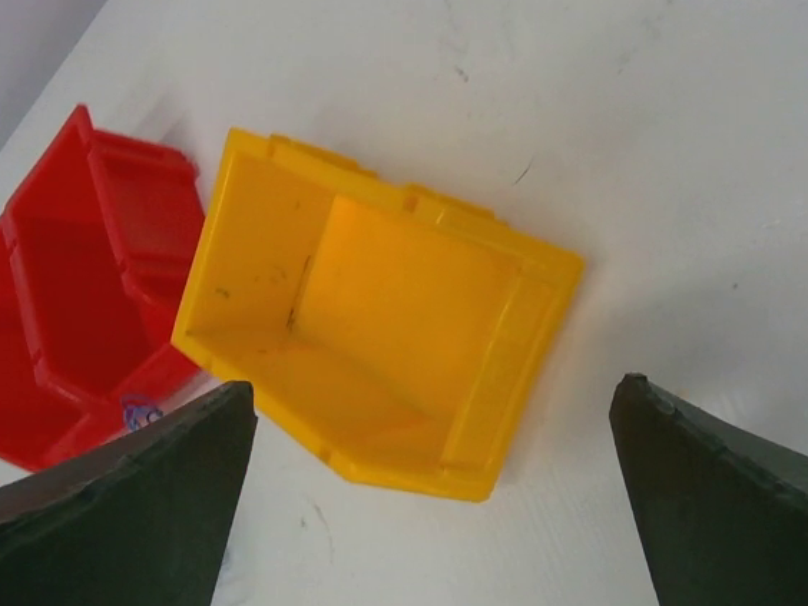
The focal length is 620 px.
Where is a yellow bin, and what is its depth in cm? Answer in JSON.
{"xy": [376, 301], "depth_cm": 35.2}
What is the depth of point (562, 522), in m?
0.290
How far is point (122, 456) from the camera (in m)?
0.095
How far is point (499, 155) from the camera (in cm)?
31.3
